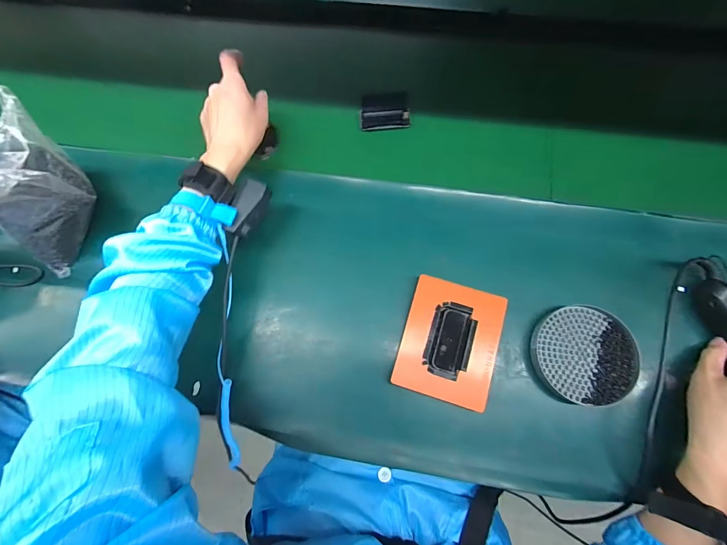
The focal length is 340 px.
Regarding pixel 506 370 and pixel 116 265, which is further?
pixel 506 370

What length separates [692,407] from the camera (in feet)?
1.177

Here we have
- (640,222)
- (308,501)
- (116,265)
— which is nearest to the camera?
(116,265)

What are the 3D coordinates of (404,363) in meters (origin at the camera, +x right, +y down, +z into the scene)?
(0.049, 0.106, 0.394)

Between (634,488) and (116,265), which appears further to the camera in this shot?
(634,488)

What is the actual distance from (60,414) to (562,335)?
0.485 meters

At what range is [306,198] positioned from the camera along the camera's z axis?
470 mm

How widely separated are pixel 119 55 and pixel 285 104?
1.602 feet

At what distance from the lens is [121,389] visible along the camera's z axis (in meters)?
0.265

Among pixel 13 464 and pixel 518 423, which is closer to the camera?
pixel 13 464

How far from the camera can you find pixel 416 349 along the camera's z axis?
1.307 ft

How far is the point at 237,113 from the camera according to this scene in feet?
1.352

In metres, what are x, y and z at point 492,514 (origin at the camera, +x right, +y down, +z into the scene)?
(0.180, 0.337, 0.470)

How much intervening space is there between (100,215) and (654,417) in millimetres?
724

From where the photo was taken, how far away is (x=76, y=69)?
2.739 ft

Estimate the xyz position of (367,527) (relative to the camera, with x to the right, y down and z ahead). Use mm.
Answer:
(6, 341, 449)

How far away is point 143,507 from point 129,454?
0.035 m

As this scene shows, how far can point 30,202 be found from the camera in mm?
394

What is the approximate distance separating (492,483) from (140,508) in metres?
0.329

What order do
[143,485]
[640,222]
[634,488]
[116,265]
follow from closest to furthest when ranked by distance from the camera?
[143,485] < [116,265] < [634,488] < [640,222]

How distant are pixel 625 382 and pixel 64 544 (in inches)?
19.82

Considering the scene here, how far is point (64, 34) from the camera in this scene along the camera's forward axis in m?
0.790

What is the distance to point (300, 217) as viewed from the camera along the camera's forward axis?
47.1cm
